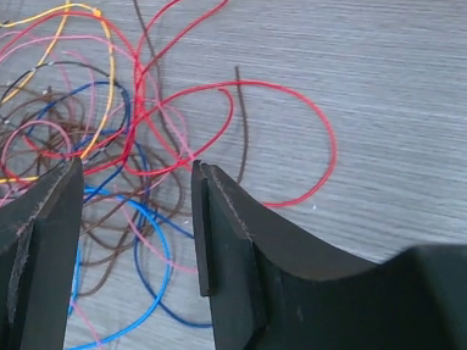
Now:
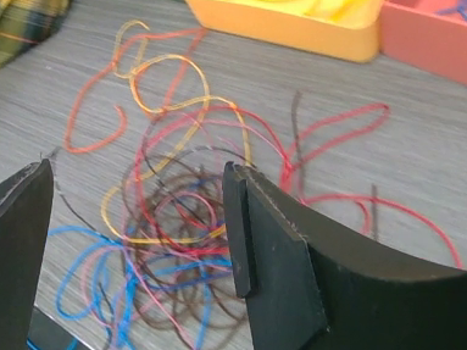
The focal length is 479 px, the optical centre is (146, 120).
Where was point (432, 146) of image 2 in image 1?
[288, 11]
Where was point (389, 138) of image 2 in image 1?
[244, 12]
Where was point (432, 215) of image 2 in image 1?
[298, 85]
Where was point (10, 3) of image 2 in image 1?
out of view
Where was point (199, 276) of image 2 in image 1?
hidden
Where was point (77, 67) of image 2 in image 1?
out of view
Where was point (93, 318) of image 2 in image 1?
out of view
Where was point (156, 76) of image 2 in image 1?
out of view
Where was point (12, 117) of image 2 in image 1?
out of view
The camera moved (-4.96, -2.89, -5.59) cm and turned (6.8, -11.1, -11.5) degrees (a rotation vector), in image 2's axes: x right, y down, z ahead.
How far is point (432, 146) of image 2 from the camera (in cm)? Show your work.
Same point in image 1: (288, 11)
Lens distortion: small
Corrected for the turn = (288, 11) rotated by (-6.8, 11.1, 11.5) degrees = (408, 105)
Disparity in y = 105 - 146 = -41 px
Pixels from centre = 105 - 120 = -15 px
Depth = (focal length * move down - pixels from centre * move ahead) / disparity = (479 * (-2.89) - (-15) * (-5.59)) / (-41) = (-1384.31 - 83.85) / (-41) = -1468.16 / (-41) = 35.8 cm
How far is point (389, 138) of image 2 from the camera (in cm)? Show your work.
Same point in image 1: (244, 12)
Lens distortion: small
Corrected for the turn = (244, 12) rotated by (-6.8, 11.1, 11.5) degrees = (358, 97)
Disparity in y = 97 - 138 = -41 px
Pixels from centre = 97 - 120 = -23 px
Depth = (focal length * move down - pixels from centre * move ahead) / disparity = (479 * (-2.89) - (-23) * (-5.59)) / (-41) = (-1384.31 - 128.57) / (-41) = -1512.88 / (-41) = 36.9 cm
